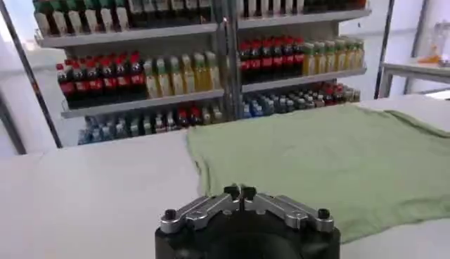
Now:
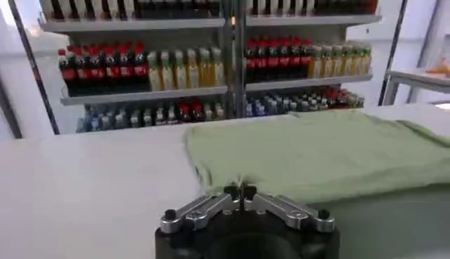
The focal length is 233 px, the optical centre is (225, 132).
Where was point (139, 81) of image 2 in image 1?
[137, 89]
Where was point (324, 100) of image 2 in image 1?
[320, 96]
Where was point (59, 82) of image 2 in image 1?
[59, 96]
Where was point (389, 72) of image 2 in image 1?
[383, 64]
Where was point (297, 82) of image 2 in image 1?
[292, 80]
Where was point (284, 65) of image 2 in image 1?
[278, 65]
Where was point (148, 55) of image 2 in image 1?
[144, 64]
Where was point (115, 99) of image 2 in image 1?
[115, 109]
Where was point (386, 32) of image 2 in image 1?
[377, 25]
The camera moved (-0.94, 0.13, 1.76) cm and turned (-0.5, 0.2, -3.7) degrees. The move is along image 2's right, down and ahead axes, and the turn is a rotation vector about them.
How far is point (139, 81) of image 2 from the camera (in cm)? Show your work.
Same point in image 1: (137, 89)
Lens distortion: small
Corrected for the turn = (137, 89) rotated by (0.5, -0.2, 3.7) degrees = (139, 81)
Parallax in x = 139 - 139 = 0 px, too small to triangulate
Depth ≈ 128.9 cm
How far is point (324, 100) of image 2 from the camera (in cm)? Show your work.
Same point in image 1: (320, 96)
Lens distortion: small
Corrected for the turn = (320, 96) rotated by (0.5, -0.2, 3.7) degrees = (321, 100)
Parallax in x = 321 - 324 = -3 px, too small to triangulate
Depth ≈ 154.9 cm
